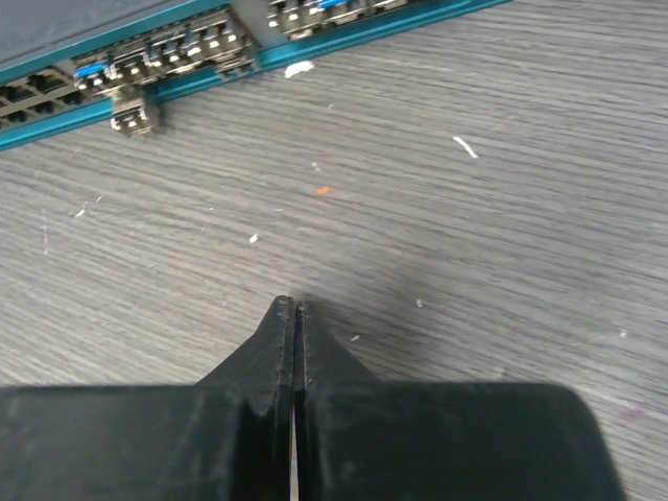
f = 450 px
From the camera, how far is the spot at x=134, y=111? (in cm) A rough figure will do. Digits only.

15

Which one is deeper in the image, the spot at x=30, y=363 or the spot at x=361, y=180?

spot at x=30, y=363

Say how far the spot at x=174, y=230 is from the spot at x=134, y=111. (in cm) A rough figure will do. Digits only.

4

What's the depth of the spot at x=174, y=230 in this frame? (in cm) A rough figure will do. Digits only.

17

